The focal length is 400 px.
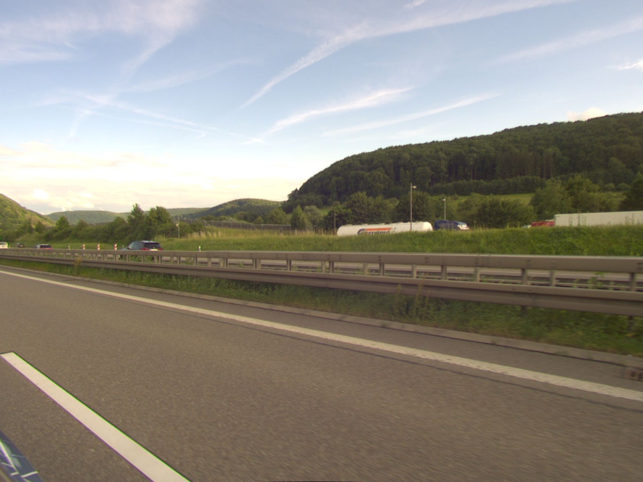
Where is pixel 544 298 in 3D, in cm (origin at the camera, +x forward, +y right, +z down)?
(575, 317, 80)

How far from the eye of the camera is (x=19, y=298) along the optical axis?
1113 cm

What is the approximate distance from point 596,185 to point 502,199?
12.8 metres

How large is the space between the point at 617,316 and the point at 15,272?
1061 inches

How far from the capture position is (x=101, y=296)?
11.3m

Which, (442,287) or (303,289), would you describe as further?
(303,289)

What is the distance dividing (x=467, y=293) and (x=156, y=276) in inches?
437

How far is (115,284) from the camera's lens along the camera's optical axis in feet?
47.1

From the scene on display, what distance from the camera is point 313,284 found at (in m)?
8.76

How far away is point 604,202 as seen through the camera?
59.8 metres

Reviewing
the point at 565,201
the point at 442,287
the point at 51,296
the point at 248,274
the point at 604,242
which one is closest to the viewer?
the point at 442,287

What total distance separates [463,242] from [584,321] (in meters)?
23.2

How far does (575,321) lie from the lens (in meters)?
5.76

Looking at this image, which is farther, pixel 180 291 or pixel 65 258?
pixel 65 258

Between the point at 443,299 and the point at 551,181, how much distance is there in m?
58.8

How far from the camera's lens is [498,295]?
6.23 metres

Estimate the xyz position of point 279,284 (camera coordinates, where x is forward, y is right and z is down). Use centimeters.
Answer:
(994, -105, 107)

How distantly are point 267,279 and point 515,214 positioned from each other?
62.6m

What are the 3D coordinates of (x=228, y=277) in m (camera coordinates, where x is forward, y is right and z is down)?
(10.75, -2.49, 0.96)

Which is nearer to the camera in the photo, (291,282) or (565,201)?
(291,282)

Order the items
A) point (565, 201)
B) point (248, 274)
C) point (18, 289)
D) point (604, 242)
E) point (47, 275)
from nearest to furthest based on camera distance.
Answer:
point (248, 274)
point (18, 289)
point (47, 275)
point (604, 242)
point (565, 201)

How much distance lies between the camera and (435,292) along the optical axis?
6.83 m

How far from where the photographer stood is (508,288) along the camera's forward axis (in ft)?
20.1
